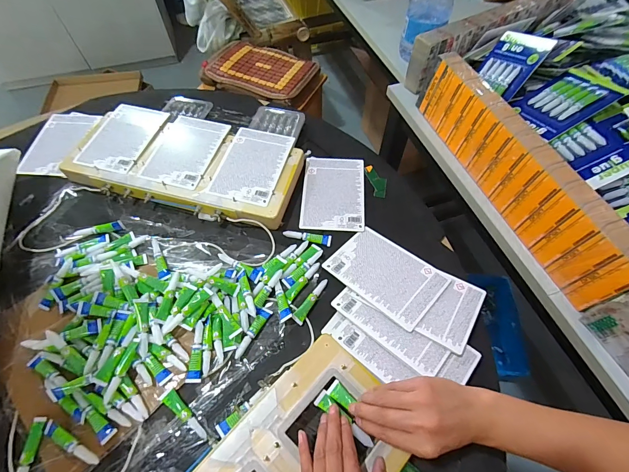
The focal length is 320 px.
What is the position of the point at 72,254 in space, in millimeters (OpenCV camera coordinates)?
(-394, 30, 526)

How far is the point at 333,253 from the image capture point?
54.5cm

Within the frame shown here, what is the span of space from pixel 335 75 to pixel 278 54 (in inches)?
44.66

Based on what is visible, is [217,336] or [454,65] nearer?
[217,336]

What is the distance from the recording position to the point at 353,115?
1834mm

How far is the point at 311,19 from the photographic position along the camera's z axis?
2.056 metres

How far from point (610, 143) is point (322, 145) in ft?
1.595

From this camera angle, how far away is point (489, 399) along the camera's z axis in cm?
34.1

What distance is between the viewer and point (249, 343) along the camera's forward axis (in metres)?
0.464

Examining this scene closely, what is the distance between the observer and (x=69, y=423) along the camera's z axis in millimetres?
409

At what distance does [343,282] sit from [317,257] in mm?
60

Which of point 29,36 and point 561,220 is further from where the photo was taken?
point 29,36

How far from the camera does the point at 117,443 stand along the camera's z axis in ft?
1.330

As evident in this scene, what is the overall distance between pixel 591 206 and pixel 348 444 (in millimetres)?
457

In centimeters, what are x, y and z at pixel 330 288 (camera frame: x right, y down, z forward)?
(2.6, 8.2, 50.8)

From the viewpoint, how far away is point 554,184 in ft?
1.600

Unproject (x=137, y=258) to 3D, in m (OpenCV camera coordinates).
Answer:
(-0.288, 0.037, 0.526)

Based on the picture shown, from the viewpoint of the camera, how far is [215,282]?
49.3 cm

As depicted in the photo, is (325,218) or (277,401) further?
(325,218)

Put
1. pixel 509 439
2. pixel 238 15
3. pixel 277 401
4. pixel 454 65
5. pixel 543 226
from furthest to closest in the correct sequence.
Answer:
pixel 238 15 > pixel 454 65 > pixel 543 226 > pixel 277 401 > pixel 509 439

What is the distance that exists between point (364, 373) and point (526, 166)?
41.8 centimetres

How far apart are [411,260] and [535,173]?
24.0cm

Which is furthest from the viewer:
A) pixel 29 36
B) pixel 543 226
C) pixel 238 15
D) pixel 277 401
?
pixel 29 36
